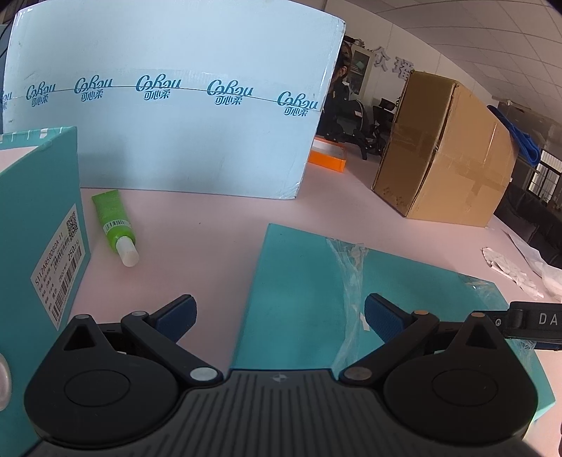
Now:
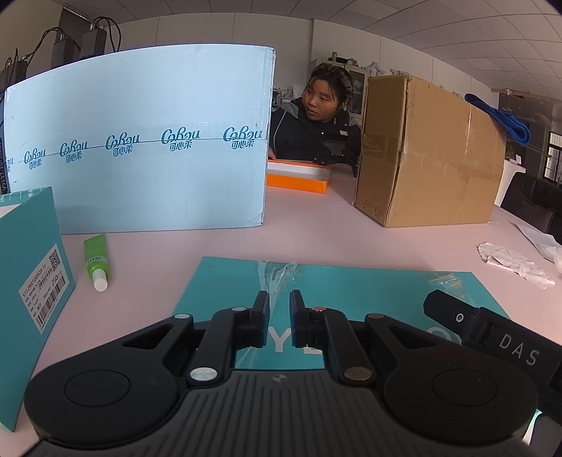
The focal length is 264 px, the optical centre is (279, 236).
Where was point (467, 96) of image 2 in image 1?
[491, 108]
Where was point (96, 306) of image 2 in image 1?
[125, 285]
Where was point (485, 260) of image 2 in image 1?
[490, 265]
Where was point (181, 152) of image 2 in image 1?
[227, 108]
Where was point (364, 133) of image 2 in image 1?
[395, 122]
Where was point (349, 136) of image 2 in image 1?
[362, 117]
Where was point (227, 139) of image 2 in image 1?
[281, 103]
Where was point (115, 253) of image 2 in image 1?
[135, 215]
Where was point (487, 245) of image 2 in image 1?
[489, 251]
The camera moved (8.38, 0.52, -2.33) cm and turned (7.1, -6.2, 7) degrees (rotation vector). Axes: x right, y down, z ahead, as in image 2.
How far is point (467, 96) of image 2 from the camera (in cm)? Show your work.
In image 1: (491, 108)
Lens distortion: too large to triangulate
Estimated depth ≈ 46.5 cm
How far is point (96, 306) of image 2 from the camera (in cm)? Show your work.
In image 1: (125, 285)
Lens distortion: too large to triangulate
Estimated depth ≈ 20.0 cm
